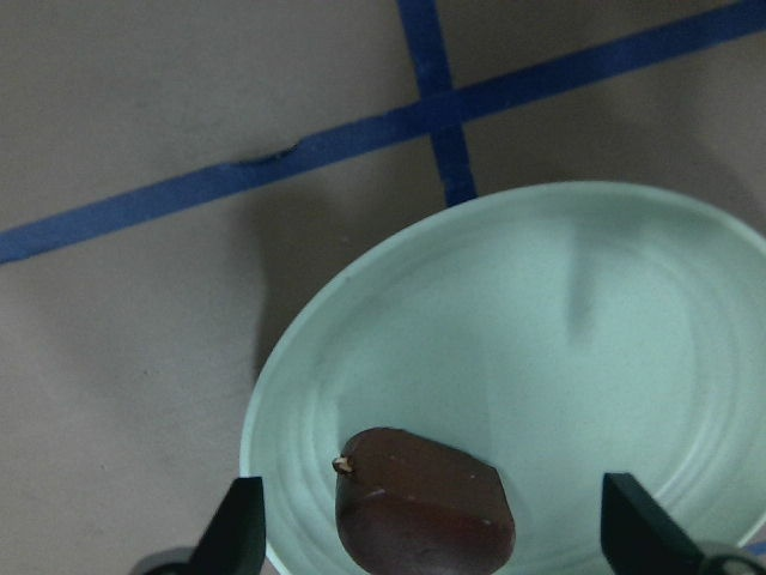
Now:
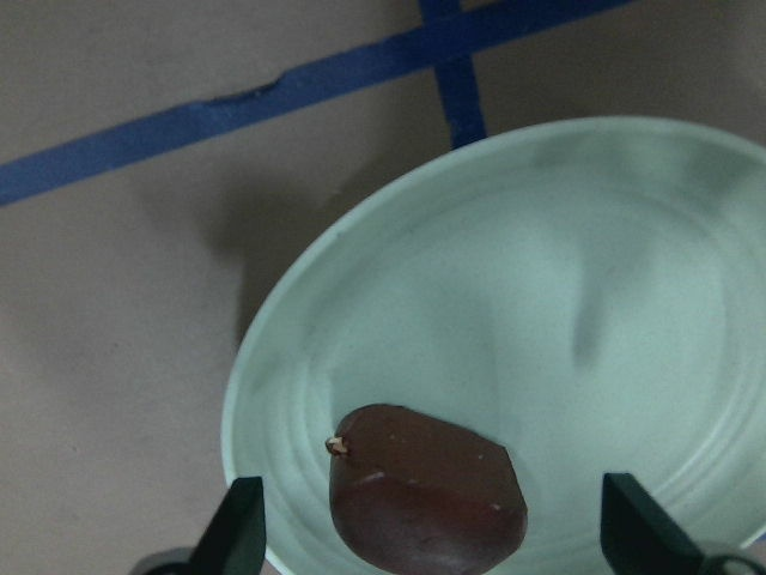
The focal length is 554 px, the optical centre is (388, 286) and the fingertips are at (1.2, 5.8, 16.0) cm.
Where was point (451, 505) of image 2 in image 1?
[445, 520]
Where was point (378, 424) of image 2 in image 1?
[380, 445]
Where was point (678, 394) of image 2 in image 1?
[654, 420]
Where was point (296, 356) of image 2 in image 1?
[306, 384]
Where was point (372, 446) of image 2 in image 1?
[374, 465]
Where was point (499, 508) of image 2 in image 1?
[490, 523]
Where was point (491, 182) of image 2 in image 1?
[480, 232]
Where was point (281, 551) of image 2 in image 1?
[290, 563]
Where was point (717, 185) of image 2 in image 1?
[680, 236]
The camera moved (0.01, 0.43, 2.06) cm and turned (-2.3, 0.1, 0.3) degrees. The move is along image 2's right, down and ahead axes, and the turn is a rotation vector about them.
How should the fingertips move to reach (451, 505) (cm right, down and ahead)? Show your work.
In image 1: (445, 520)
Lens distortion: small, but the point shifts too little to triangulate reliably
Estimated depth: about 15.9 cm
Right of the camera = (x - centre x) * depth / focal length = (451 - 388) * 15.9 / 554 = 1.8 cm
Down from the camera = (y - centre y) * depth / focal length = (505 - 286) * 15.9 / 554 = 6.3 cm
Offset = (right, down, depth) - fingertips = (1.8, 6.3, 15.9) - (1.2, 5.8, 16.0) = (0.6, 0.5, -0.1) cm
Is that point where the fingertips would close? yes
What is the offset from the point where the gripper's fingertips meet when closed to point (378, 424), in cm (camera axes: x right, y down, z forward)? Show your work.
In image 1: (380, 445)
Lens distortion: small
Without the rotation = (380, 445) rotated by (2.3, -0.1, -0.3) degrees = (380, 421)
Shift in y = 421 - 424 = -3 px, too small to triangulate
Estimated depth: about 17.3 cm
Right of the camera = (x - centre x) * depth / focal length = (378 - 388) * 17.3 / 554 = -0.3 cm
Down from the camera = (y - centre y) * depth / focal length = (424 - 286) * 17.3 / 554 = 4.3 cm
Offset = (right, down, depth) - fingertips = (-0.3, 4.3, 17.3) - (1.2, 5.8, 16.0) = (-1.5, -1.5, 1.3) cm
Is that point where the fingertips would close? maybe
